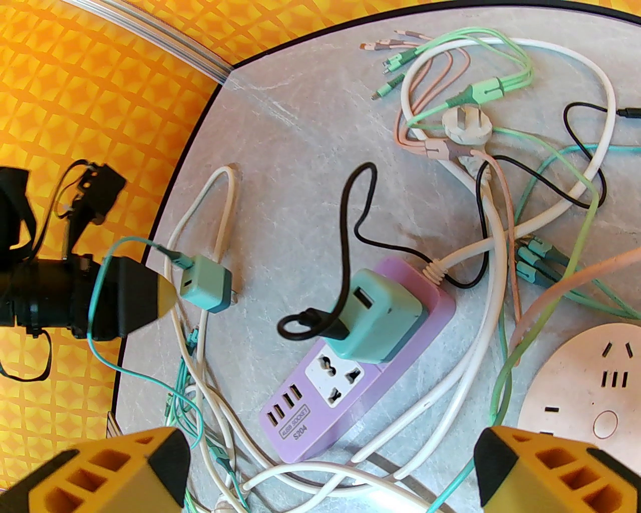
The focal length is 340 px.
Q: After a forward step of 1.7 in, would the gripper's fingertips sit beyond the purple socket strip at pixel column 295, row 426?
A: Nope
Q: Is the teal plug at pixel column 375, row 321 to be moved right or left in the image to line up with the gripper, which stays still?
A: Left
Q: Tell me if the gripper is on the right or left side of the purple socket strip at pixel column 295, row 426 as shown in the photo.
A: Right
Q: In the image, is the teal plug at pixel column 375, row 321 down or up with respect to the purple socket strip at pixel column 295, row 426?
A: Up
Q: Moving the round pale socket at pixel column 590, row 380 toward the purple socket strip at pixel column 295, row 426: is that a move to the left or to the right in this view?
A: Left
